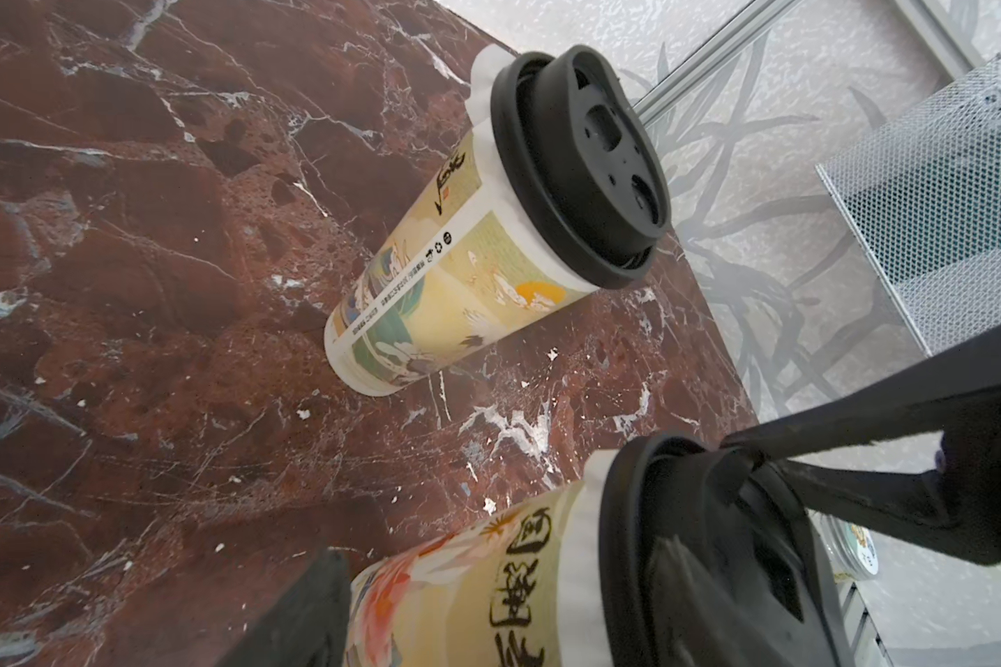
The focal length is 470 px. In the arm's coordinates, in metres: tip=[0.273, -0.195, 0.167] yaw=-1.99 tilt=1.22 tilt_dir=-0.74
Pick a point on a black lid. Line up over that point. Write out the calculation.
Black lid: pixel (572, 140)
Spot straight below the gripper: (245, 623)
Error right in the picture ≈ 0.006 m
Error up in the picture ≈ 0.108 m
Picture right, in the arm's axes = (cos(yaw), sin(yaw)) = (cos(-1.99), sin(-1.99)) = (-0.407, -0.913)
Picture up, in the arm's axes = (-sin(yaw), cos(yaw)) = (0.913, -0.407)
Move = error right × picture right + error up × picture up = 0.006 × (-0.407, -0.913) + 0.108 × (0.913, -0.407) = (0.096, -0.049) m
Target = tip + move = (0.273, -0.195) + (0.096, -0.049) = (0.369, -0.244) m
Length of the move = √(0.096² + (-0.049)²) = 0.108 m
Already lined up (within 0.02 m)? 0.108 ≥ 0.02, so no
